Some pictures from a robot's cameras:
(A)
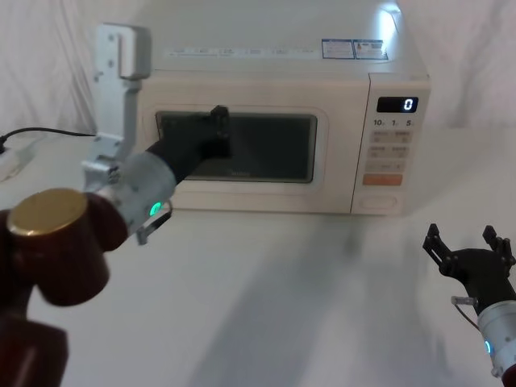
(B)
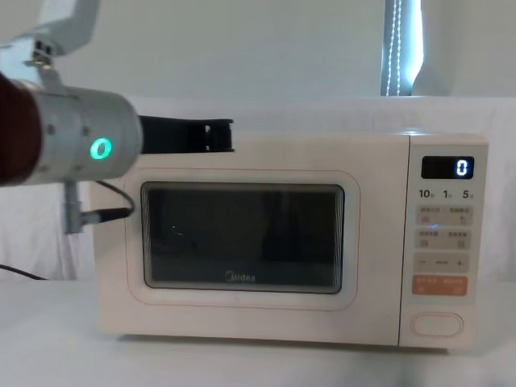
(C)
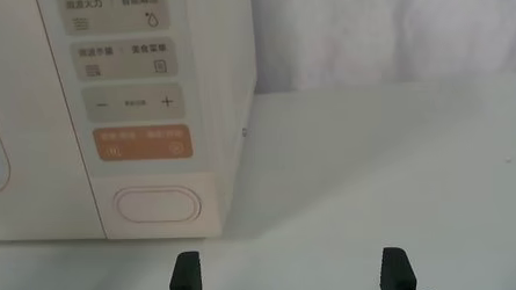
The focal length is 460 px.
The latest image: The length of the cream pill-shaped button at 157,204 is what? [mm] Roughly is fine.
Estimated 55 mm.
